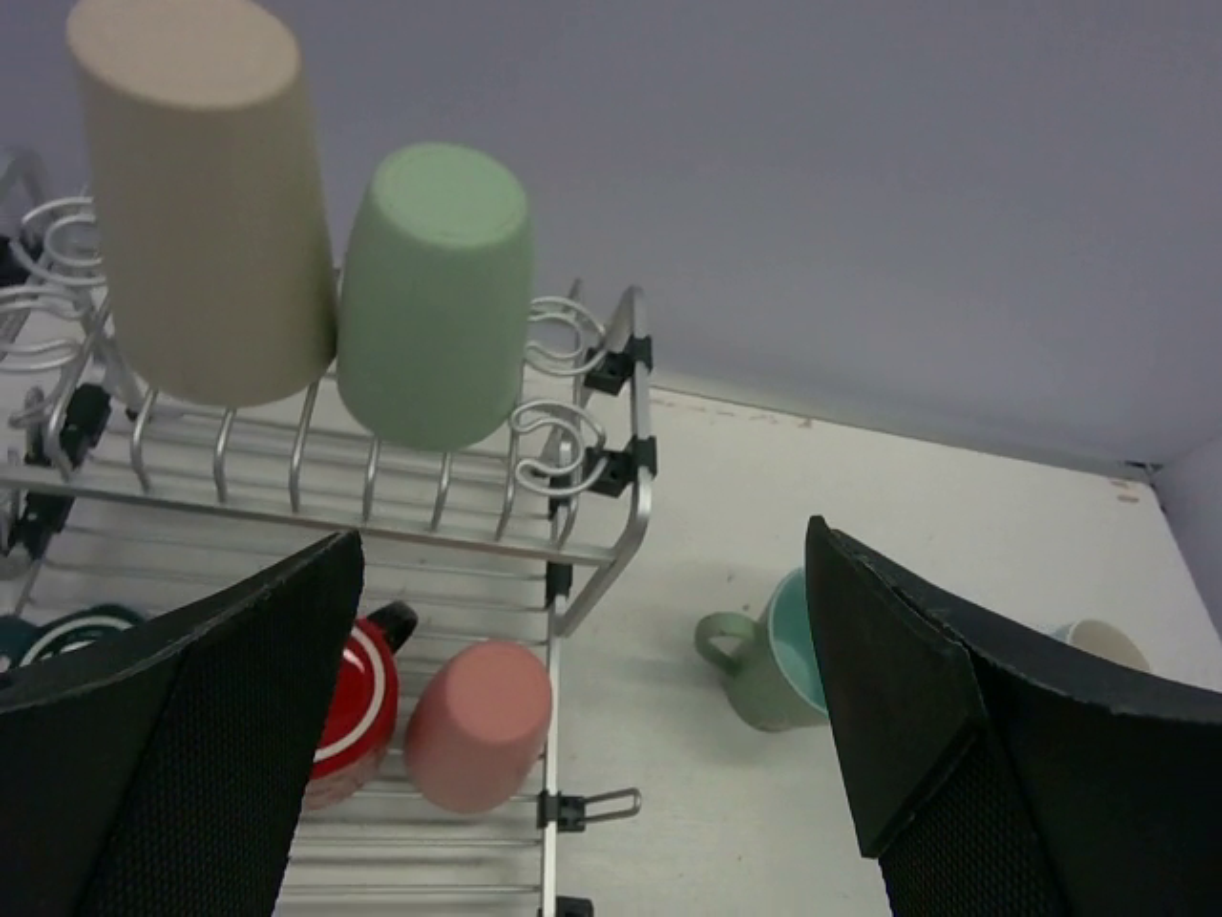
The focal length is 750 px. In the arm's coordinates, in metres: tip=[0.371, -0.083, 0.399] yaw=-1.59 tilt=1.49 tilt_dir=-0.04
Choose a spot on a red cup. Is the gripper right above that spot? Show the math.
Red cup: at (482, 717)
Going straight down, the gripper lands at: (413, 874)
Gap right in the image ≈ 0.011 m
Gap up in the image ≈ 0.046 m
Image right, in the arm's axes = (cos(yaw), sin(yaw)) = (cos(-1.59), sin(-1.59)) = (-0.019, -1.000)
Image up, in the arm's axes = (-sin(yaw), cos(yaw)) = (1.000, -0.019)
Move = gap right × image right + gap up × image up = 0.011 × (-0.019, -1.000) + 0.046 × (1.000, -0.019) = (0.046, -0.012) m
New position = tip + move = (0.371, -0.083) + (0.046, -0.012) = (0.417, -0.095) m
Length of the move = √(0.046² + (-0.012)²) = 0.048 m
Lined up (within 0.02 m)? 0.048 ≥ 0.02, so no
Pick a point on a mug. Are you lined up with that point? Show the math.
Mug: at (440, 262)
Going straight down, the gripper lands at: (413, 874)
Gap right in the image ≈ -0.042 m (measured parallel to the ground, though from here the point appears right of the landing spot)
Gap up in the image ≈ 0.129 m
Image right, in the arm's axes = (cos(yaw), sin(yaw)) = (cos(-1.59), sin(-1.59)) = (-0.019, -1.000)
Image up, in the arm's axes = (-sin(yaw), cos(yaw)) = (1.000, -0.019)
Move = gap right × image right + gap up × image up = -0.042 × (-0.019, -1.000) + 0.129 × (1.000, -0.019) = (0.130, 0.040) m
New position = tip + move = (0.371, -0.083) + (0.130, 0.040) = (0.501, -0.043) m
Length of the move = √(0.130² + 0.040²) = 0.136 m
Lined up (within 0.02 m)? 0.136 ≥ 0.02, so no
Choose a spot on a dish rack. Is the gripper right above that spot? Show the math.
Dish rack: at (146, 501)
Going straight down, the gripper lands at: (413, 874)
Gap right in the image ≈ -0.143 m
Gap up in the image ≈ 0.100 m
Image right, in the arm's axes = (cos(yaw), sin(yaw)) = (cos(-1.59), sin(-1.59)) = (-0.019, -1.000)
Image up, in the arm's axes = (-sin(yaw), cos(yaw)) = (1.000, -0.019)
Move = gap right × image right + gap up × image up = -0.143 × (-0.019, -1.000) + 0.100 × (1.000, -0.019) = (0.103, 0.141) m
New position = tip + move = (0.371, -0.083) + (0.103, 0.141) = (0.474, 0.058) m
Length of the move = √(0.103² + 0.141²) = 0.175 m
Lined up (within 0.02 m)? 0.175 ≥ 0.02, so no
